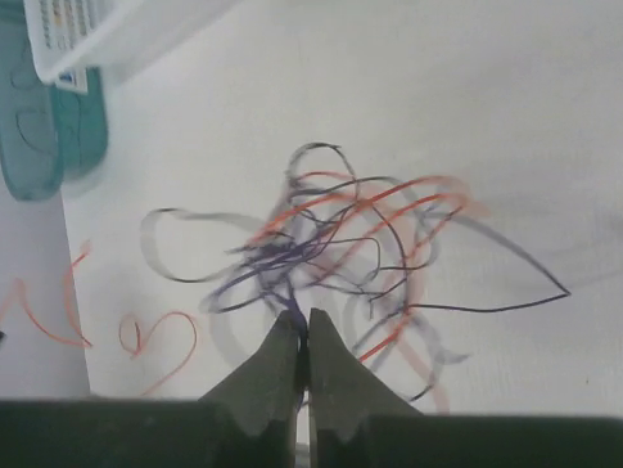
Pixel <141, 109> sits 0.668 meters from the camera.
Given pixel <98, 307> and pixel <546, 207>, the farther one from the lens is pixel <98, 307>.
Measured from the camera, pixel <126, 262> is 0.730 meters away.
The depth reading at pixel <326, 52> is 0.448 meters.
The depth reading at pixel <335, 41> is 0.441 meters.
